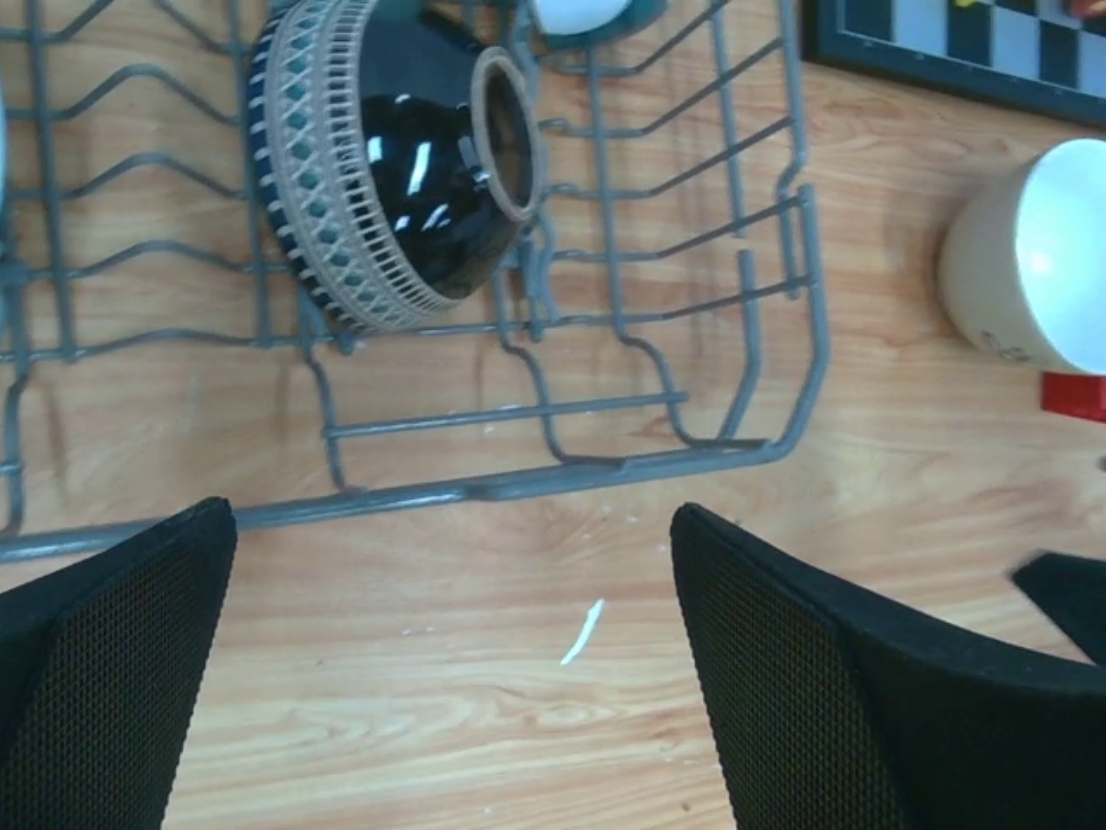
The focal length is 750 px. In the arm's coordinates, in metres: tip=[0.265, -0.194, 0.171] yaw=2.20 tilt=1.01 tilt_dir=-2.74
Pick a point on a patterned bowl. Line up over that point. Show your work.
Patterned bowl: at (394, 137)
Going straight down, the gripper lands at: (318, 502)
Error right in the image: about 0.000 m
Error up in the image: about 0.102 m
Image right, in the arm's axes = (cos(yaw), sin(yaw)) = (cos(2.20), sin(2.20)) = (-0.589, 0.808)
Image up, in the arm's axes = (-sin(yaw), cos(yaw)) = (-0.808, -0.589)
Move = error right * image right + error up * image up = 0.000 * (-0.589, 0.808) + 0.102 * (-0.808, -0.589) = (-0.082, -0.060) m
New position = tip + move = (0.265, -0.194) + (-0.082, -0.060) = (0.183, -0.254) m
Length of the move = sqrt((-0.082)^2 + (-0.060)^2) = 0.102 m
Lined up to begin with (within 0.02 m)? 0.102 >= 0.02, so no
